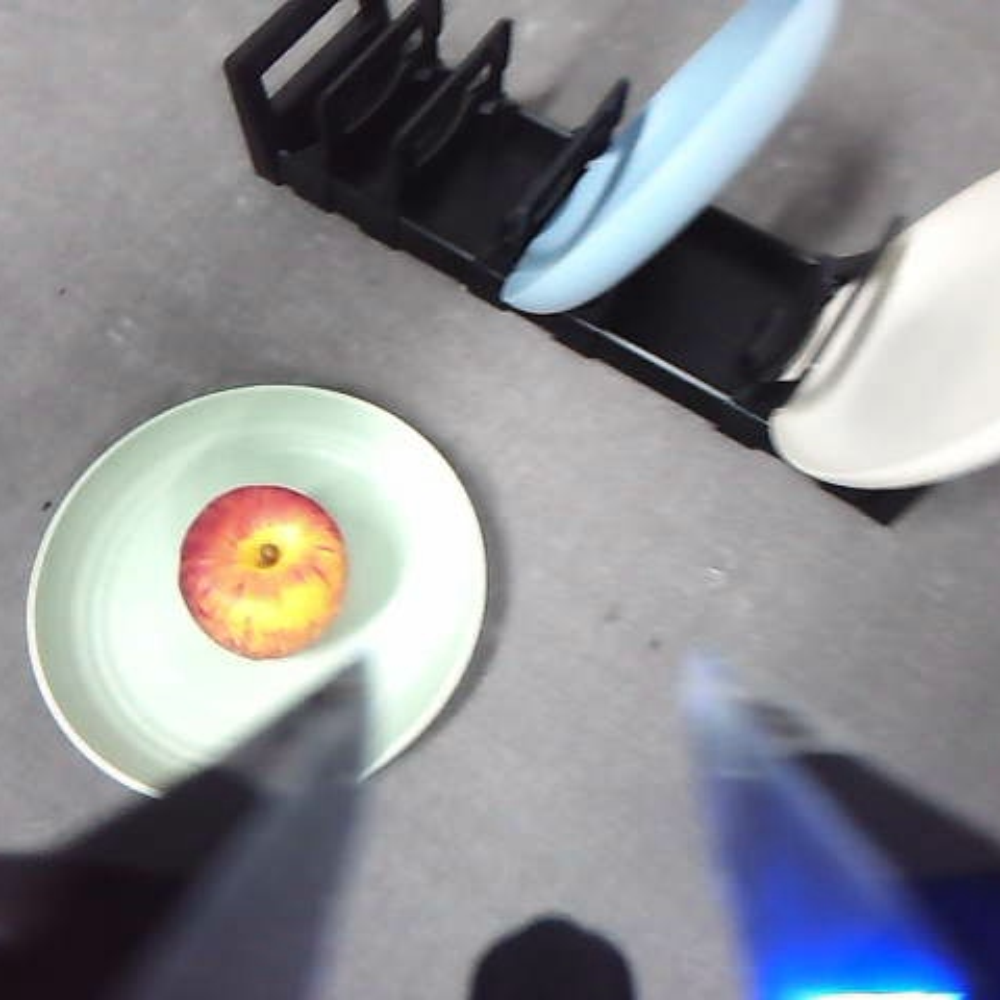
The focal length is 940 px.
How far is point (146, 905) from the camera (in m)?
0.07
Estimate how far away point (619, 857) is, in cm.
41.1
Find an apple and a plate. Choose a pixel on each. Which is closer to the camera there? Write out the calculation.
Apple: pixel (265, 569), depth: about 38.3 cm
Plate: pixel (128, 648), depth: about 42.3 cm
Comparison: 38.3 < 42.3
Closer: apple
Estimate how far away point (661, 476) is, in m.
0.48
